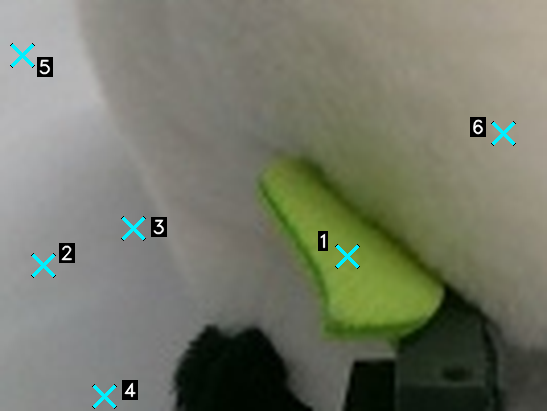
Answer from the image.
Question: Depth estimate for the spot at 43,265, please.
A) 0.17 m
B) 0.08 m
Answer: A

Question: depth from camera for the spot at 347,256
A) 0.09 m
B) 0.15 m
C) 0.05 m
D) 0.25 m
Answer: A

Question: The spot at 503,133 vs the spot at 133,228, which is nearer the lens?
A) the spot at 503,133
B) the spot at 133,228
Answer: A

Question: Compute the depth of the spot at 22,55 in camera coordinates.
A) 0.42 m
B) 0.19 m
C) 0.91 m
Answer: B

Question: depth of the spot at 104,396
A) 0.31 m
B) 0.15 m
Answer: B

